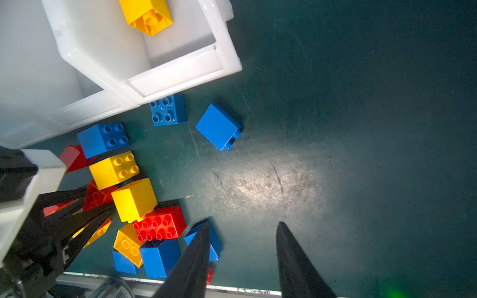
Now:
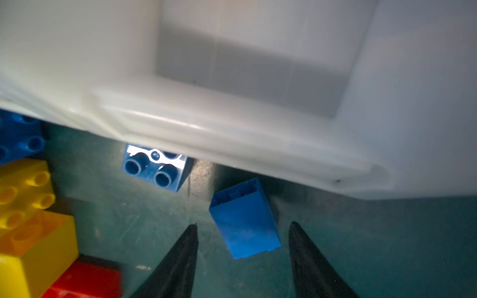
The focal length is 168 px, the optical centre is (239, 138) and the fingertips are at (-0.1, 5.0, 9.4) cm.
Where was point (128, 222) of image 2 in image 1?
[172, 167]
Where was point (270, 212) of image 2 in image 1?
[227, 115]
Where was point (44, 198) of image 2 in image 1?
[133, 167]
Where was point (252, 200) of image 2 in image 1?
[212, 110]
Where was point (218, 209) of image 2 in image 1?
[199, 124]
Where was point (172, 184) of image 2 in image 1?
[173, 119]
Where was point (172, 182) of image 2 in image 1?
[172, 118]
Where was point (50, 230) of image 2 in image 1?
[139, 182]
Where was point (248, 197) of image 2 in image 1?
[208, 109]
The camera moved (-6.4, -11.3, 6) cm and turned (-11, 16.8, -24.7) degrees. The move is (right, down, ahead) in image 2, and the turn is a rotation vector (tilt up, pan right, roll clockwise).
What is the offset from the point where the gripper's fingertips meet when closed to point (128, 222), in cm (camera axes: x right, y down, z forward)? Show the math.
In image 1: (172, 167)
Lens distortion: small
Corrected for the turn = (172, 167) rotated by (11, -16.8, 24.7) degrees = (106, 89)
Disparity in y = 89 - 222 = -133 px
Pixels from centre = 89 - 138 = -49 px
Depth = (focal length * move down - pixels from centre * move ahead) / disparity = (168 * (-11.3) - (-49) * 6) / (-133) = (-1898.4 - (-294)) / (-133) = -1604.4 / (-133) = 12.1 cm
Right of the camera ≈ -8.0 cm
Down from the camera ≈ 5.7 cm
Offset = (right, down, depth) - fingertips = (-8.0, 5.7, 12.1) - (-0.1, 5.0, 9.4) = (-7.9, 0.7, 2.7) cm
Between the fingers? no
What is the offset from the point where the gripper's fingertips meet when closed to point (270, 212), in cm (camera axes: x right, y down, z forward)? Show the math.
In image 1: (227, 115)
Lens distortion: small
Corrected for the turn = (227, 115) rotated by (11, -16.8, 24.7) degrees = (194, 65)
Disparity in y = 65 - 212 = -147 px
Pixels from centre = 65 - 138 = -73 px
Depth = (focal length * move down - pixels from centre * move ahead) / disparity = (168 * (-11.3) - (-73) * 6) / (-147) = (-1898.4 - (-438)) / (-147) = -1460.4 / (-147) = 9.9 cm
Right of the camera ≈ 1.8 cm
Down from the camera ≈ 4.2 cm
Offset = (right, down, depth) - fingertips = (1.8, 4.2, 9.9) - (-0.1, 5.0, 9.4) = (1.9, -0.8, 0.5) cm
Between the fingers? maybe
